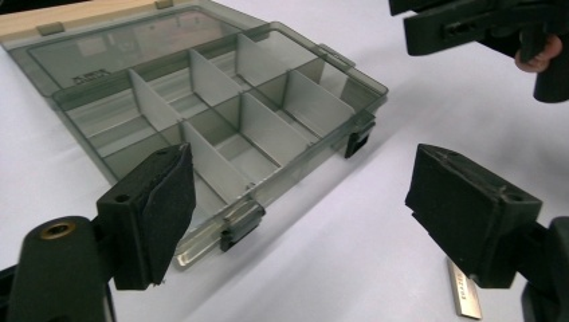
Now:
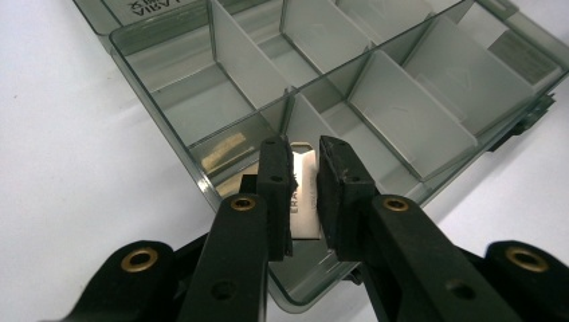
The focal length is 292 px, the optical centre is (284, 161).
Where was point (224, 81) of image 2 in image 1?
[147, 126]
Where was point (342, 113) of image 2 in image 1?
[238, 141]
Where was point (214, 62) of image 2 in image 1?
[139, 114]
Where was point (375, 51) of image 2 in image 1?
[243, 94]
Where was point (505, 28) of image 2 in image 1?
[346, 76]
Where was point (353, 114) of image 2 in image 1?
[246, 142]
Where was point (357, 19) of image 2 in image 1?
[250, 79]
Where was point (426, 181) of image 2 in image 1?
[297, 180]
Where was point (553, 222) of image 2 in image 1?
[398, 202]
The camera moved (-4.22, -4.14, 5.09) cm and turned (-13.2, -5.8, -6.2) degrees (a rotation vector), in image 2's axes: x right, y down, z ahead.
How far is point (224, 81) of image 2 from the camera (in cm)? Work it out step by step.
Same point in image 1: (147, 126)
Lens distortion: small
Corrected for the turn = (147, 126) rotated by (13.2, 5.8, 6.2) degrees = (183, 44)
Parallax in x = 183 - 224 = -41 px
Pixels from centre = 183 - 284 = -101 px
Depth = (focal length * move right - pixels from centre * move ahead) / parallax = (292 * (-4.22) - (-101) * 5.09) / (-41) = (-1232.24 - (-514.09)) / (-41) = -718.15 / (-41) = 17.5 cm
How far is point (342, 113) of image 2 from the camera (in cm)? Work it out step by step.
Same point in image 1: (238, 141)
Lens distortion: small
Corrected for the turn = (238, 141) rotated by (13.2, 5.8, 6.2) degrees = (273, 68)
Parallax in x = 273 - 342 = -69 px
Pixels from centre = 273 - 284 = -11 px
Depth = (focal length * move right - pixels from centre * move ahead) / parallax = (292 * (-4.22) - (-11) * 5.09) / (-69) = (-1232.24 - (-55.99)) / (-69) = -1176.25 / (-69) = 17.0 cm
